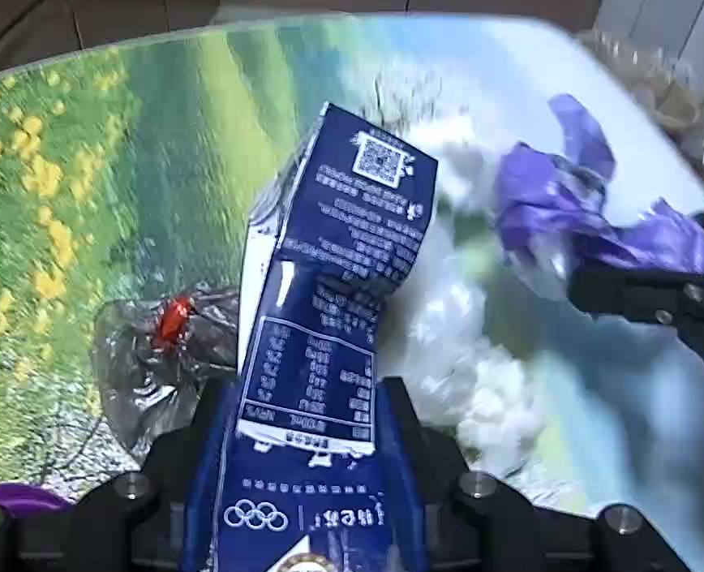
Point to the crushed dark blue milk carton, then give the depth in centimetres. (337, 281), 12 centimetres
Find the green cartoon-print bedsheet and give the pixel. I can't spot any green cartoon-print bedsheet.
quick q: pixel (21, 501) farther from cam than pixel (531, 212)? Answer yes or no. no
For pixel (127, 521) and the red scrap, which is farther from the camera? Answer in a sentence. The red scrap, it's more distant.
